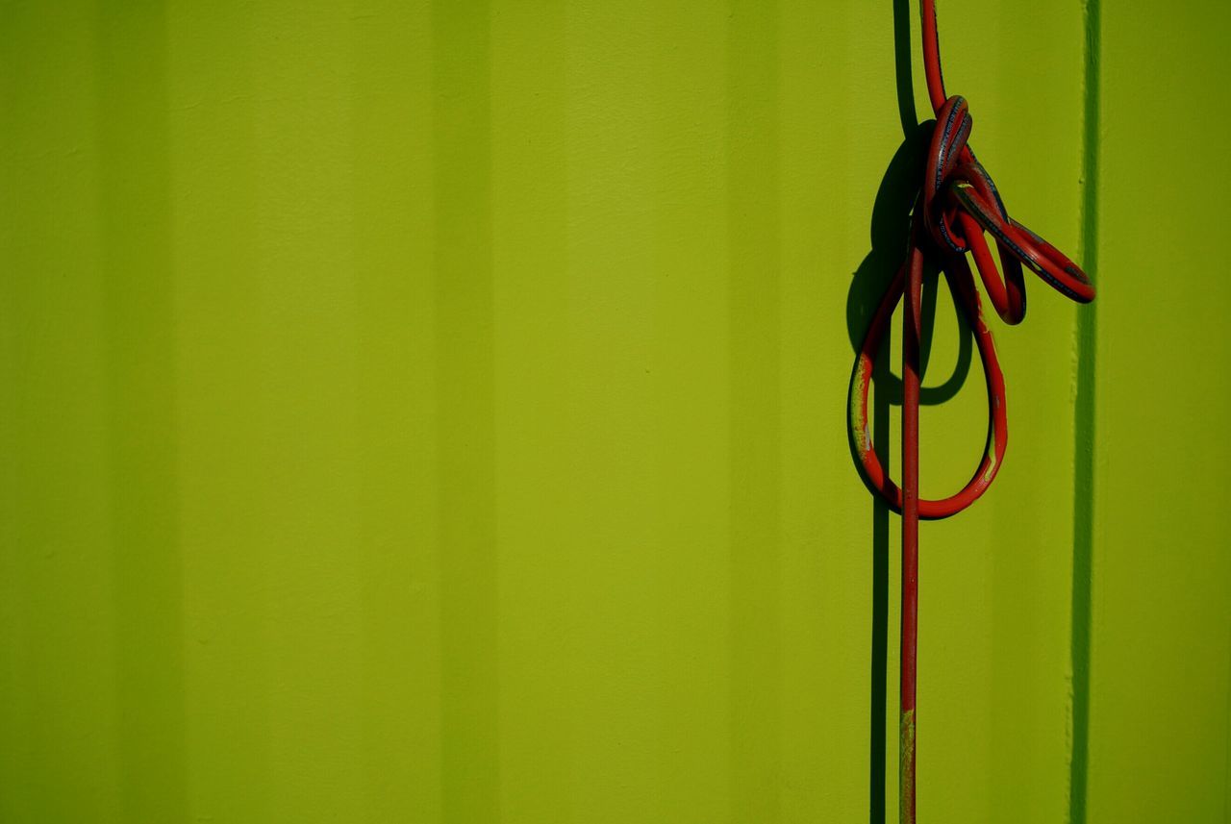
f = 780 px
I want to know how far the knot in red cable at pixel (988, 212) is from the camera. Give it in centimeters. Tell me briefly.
Roughly 42.8 centimeters.
